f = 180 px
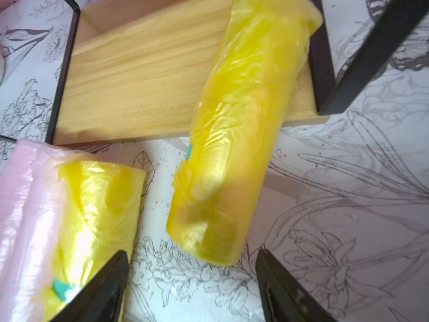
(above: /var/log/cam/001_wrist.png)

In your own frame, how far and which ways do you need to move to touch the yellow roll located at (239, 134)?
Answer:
2.5 cm to the right; 5.5 cm up; 3.1 cm forward
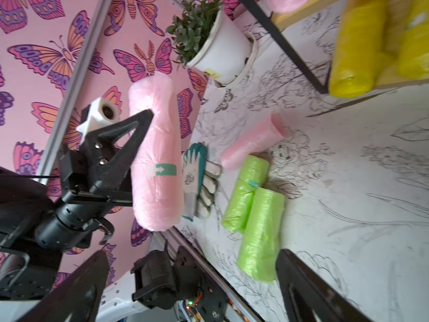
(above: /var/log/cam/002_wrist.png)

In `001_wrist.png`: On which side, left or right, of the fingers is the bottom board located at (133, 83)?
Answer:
left
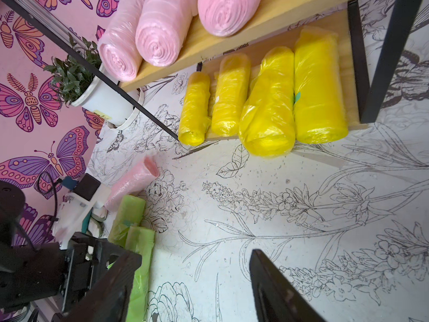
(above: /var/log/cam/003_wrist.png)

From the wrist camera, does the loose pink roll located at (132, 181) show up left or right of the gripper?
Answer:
left
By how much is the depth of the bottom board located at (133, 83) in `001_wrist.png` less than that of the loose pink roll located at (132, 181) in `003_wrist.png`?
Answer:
19.1 cm
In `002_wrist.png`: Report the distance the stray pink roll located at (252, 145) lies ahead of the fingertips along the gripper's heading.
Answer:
27.5 cm
